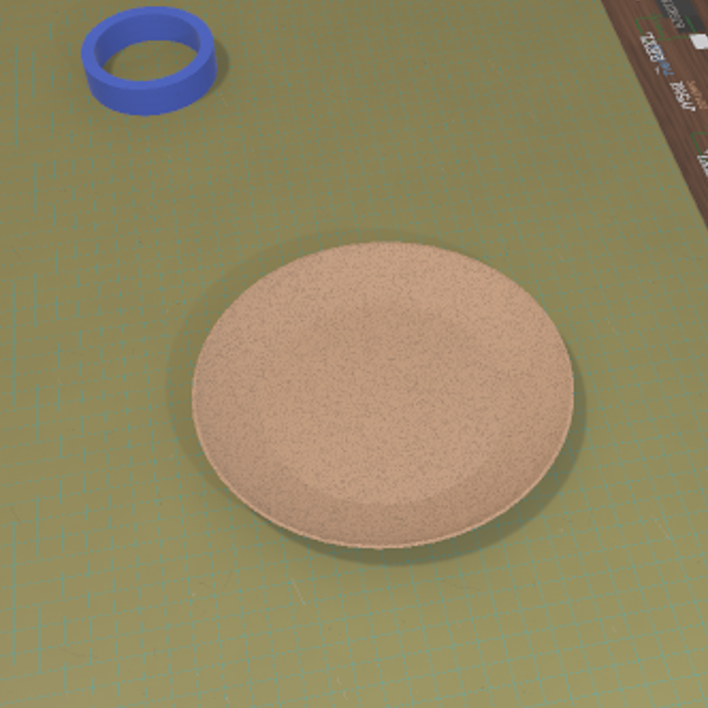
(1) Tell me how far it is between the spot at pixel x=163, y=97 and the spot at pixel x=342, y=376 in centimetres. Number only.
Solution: 27
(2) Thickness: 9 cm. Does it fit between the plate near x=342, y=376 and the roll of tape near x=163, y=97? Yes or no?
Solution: Yes
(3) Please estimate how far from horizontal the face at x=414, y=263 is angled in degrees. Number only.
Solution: 28
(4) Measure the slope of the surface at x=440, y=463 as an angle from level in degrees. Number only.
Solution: 0
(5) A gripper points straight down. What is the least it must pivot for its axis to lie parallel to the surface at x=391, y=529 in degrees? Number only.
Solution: 65
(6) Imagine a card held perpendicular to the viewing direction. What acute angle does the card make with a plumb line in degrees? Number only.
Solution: 52
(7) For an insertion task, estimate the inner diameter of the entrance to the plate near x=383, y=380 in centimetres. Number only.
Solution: 21
